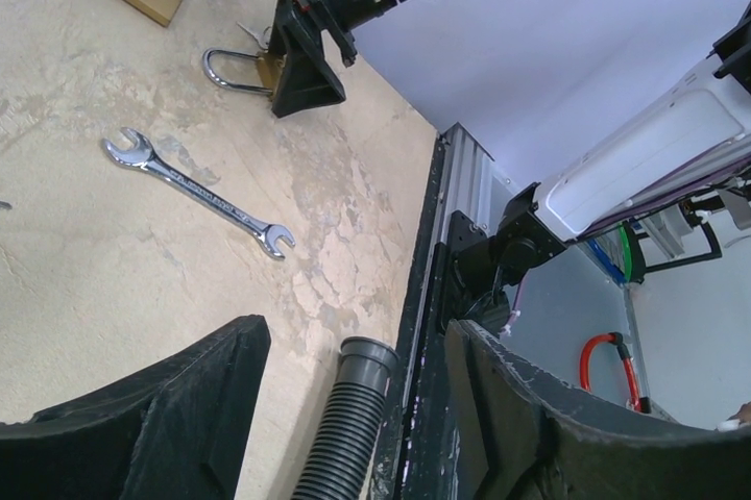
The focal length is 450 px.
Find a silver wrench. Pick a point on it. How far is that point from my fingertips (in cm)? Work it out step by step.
Where the fingertips would meet: at (355, 326), depth ≈ 14.8 cm
Silver wrench: at (137, 158), depth ≈ 35.4 cm
Ahead = object depth - fingertip depth = 35.4 - 14.8 = 20.6 cm
Right of the fingertips ≈ -18.4 cm
Down from the fingertips ≈ -9.8 cm
Total distance = sqrt(ahead^2 + right^2 + down^2) = sqrt(20.6^2 + (-18.4)^2 + (-9.8)^2) = 29.3 cm
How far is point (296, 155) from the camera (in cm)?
48.2
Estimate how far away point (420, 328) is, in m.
0.51
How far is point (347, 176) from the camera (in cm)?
52.7
